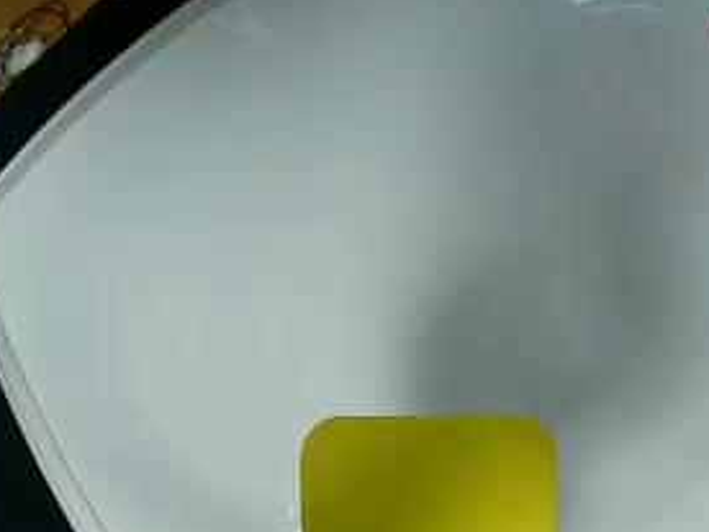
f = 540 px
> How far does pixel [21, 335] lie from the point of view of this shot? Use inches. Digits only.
9.0
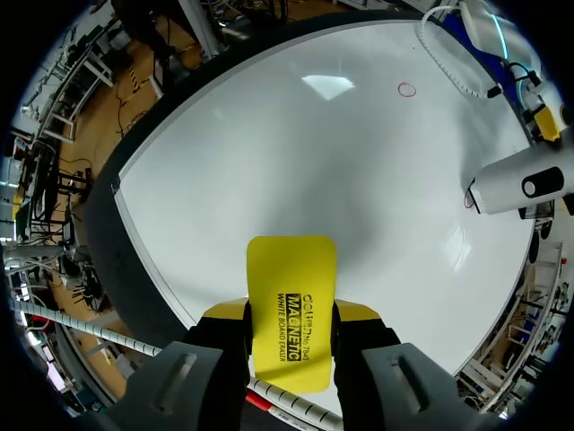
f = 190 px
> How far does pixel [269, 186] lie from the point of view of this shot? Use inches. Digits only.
6.5
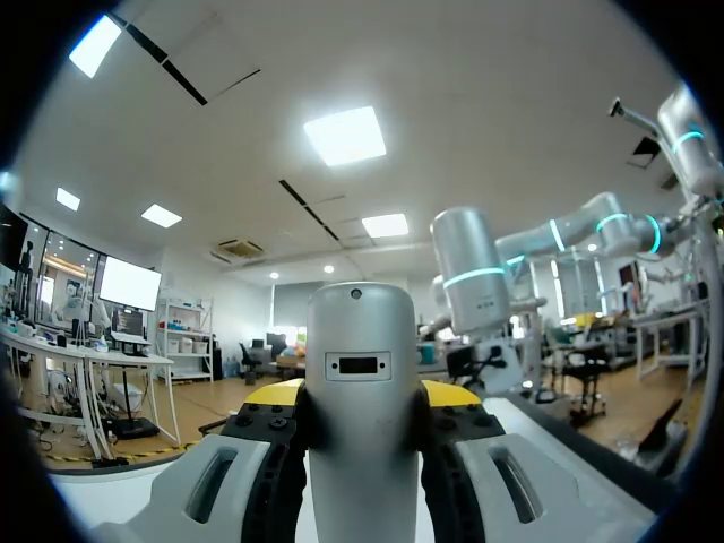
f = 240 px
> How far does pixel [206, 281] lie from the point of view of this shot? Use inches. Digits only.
172.6
